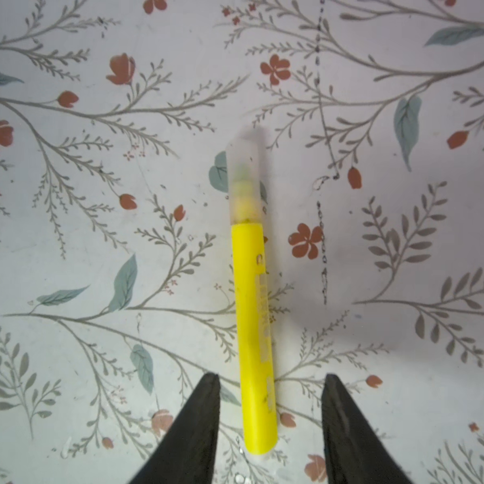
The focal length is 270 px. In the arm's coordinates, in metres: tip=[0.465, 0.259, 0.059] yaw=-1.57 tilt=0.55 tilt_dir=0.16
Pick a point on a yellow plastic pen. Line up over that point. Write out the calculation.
Yellow plastic pen: pixel (253, 325)
Where the gripper would land: (274, 359)
Gap right in the picture: about -0.008 m
Gap up in the picture: about 0.016 m
Picture right, in the arm's axes = (cos(yaw), sin(yaw)) = (cos(-1.57), sin(-1.57)) = (0.001, -1.000)
Picture up, in the arm's axes = (-sin(yaw), cos(yaw)) = (1.000, 0.001)
Move = gap right * picture right + gap up * picture up = -0.008 * (0.001, -1.000) + 0.016 * (1.000, 0.001) = (0.016, 0.008) m
New position = tip + move = (0.465, 0.259) + (0.016, 0.008) = (0.481, 0.267) m
Distance to move = sqrt(0.016^2 + 0.008^2) = 0.018 m
Lined up before the move (within 0.02 m)? 0.018 < 0.02, so yes
